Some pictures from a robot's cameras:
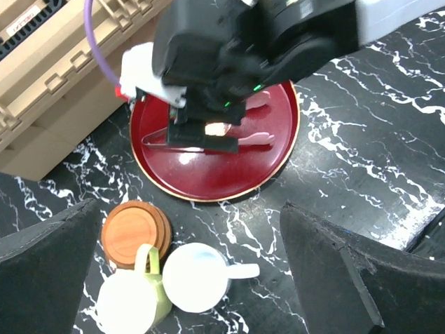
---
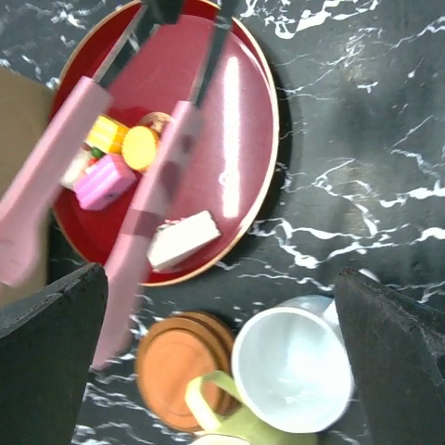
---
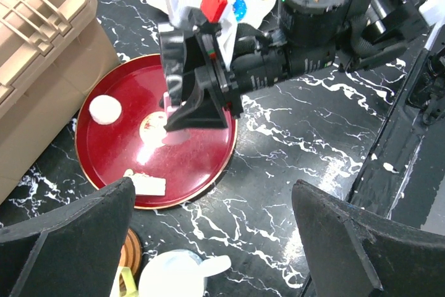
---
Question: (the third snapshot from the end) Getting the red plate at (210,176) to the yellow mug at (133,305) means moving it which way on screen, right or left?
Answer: left

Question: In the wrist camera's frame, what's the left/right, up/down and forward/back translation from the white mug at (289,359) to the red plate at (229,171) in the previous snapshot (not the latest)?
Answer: 1.7 inches to the left; 5.8 inches up; 4.4 inches forward

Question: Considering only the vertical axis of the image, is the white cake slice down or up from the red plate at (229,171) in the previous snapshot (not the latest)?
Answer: down

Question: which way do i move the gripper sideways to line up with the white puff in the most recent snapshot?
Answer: left

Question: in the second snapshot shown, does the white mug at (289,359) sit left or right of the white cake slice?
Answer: right

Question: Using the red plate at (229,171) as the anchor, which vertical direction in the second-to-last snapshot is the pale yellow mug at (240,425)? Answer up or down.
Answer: down

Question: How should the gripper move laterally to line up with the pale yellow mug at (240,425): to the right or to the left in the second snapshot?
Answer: right

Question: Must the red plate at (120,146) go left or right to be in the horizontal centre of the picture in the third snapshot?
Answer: right

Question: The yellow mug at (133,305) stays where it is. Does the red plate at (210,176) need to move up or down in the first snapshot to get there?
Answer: down

